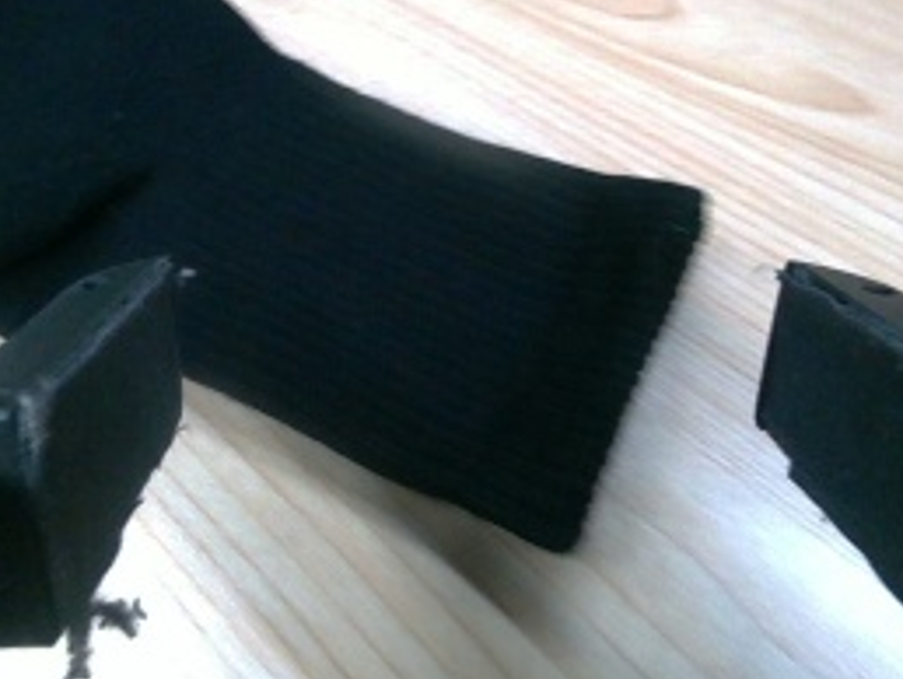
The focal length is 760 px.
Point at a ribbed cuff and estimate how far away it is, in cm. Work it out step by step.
Position in the image: (355, 253)
Edge pixels: (185, 196), (634, 374)
Size in the image = √((634 - 185)² + (374 - 196)²) = 483 px
True size ≈ 10.1 cm
Distance = focal length · true size / size in the image = 760 · 10.1 / 483 = 15.9 cm
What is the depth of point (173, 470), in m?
0.14
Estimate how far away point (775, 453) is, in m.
0.14
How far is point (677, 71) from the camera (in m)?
0.18
